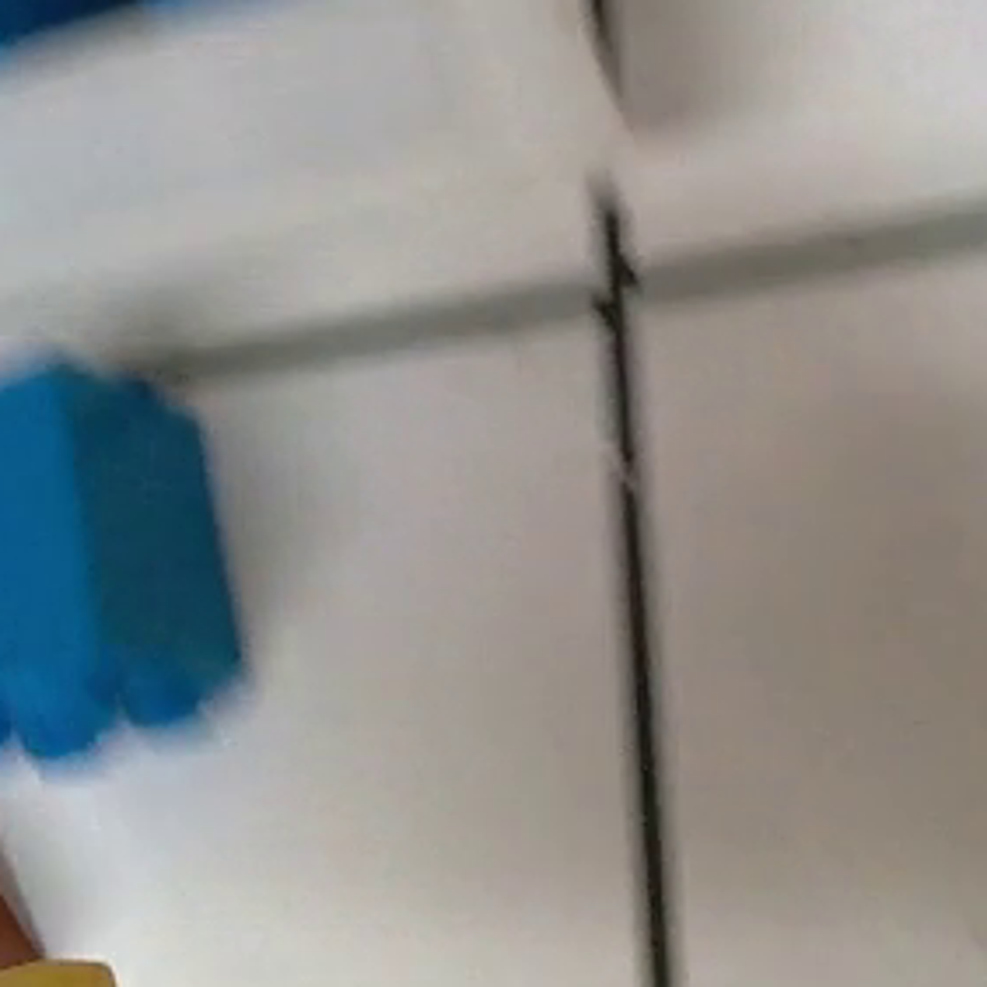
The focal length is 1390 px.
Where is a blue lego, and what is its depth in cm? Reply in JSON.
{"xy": [50, 600], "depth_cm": 15.4}
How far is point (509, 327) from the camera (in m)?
0.18
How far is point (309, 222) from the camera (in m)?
0.15
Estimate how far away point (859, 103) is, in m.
0.17
